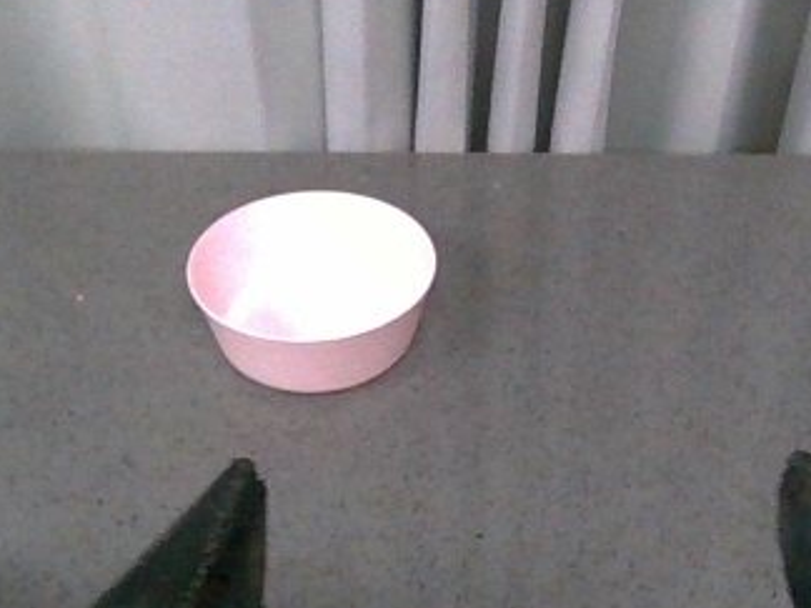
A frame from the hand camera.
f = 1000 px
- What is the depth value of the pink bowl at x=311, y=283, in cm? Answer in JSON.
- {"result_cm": 53.8}
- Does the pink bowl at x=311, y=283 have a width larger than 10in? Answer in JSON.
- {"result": false}
